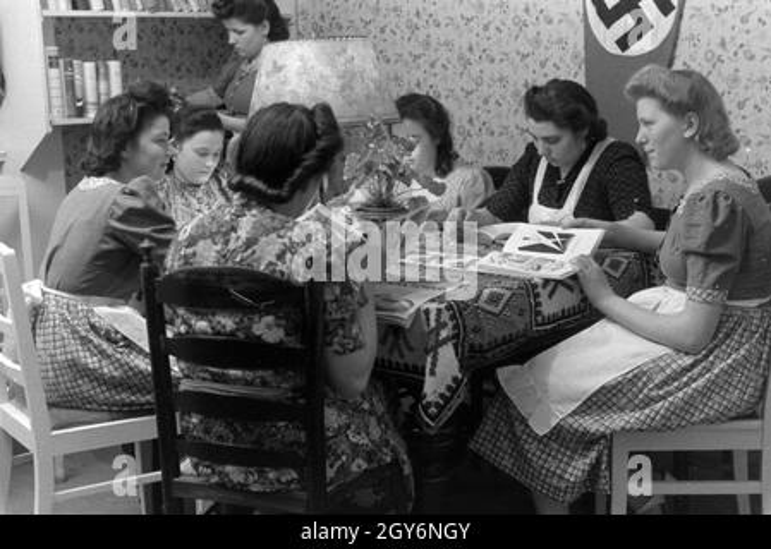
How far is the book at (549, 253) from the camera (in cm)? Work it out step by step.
Edges: (478, 270), (603, 232)
Physical span ≈ 29.9 cm
Span in pixels = √((603 − 478)² + (270 − 232)²) = 131 px
Focal length ≈ 1020 px
Distance from the camera = focal length × physical span / span in pixels = 1020 × 29.9 / 131 = 232.8 cm
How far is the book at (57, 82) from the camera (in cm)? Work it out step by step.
Edges: (53, 45), (58, 120)
Physical span ≈ 28.4 cm
Span in pixels = √((58 − 53)² + (120 − 45)²) = 75 px
Distance from the camera = focal length × physical span / span in pixels = 1020 × 28.4 / 75 = 386.2 cm
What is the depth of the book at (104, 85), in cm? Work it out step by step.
Edges: (101, 60), (104, 102)
Physical span ≈ 16.6 cm
Span in pixels = √((104 − 101)² + (102 − 60)²) = 42 px
Distance from the camera = focal length × physical span / span in pixels = 1020 × 16.6 / 42 = 403.1 cm
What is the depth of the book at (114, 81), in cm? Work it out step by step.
Edges: (113, 60), (117, 95)
Physical span ≈ 14.0 cm
Span in pixels = √((117 − 113)² + (95 − 60)²) = 35 px
Distance from the camera = focal length × physical span / span in pixels = 1020 × 14.0 / 35 = 408.0 cm
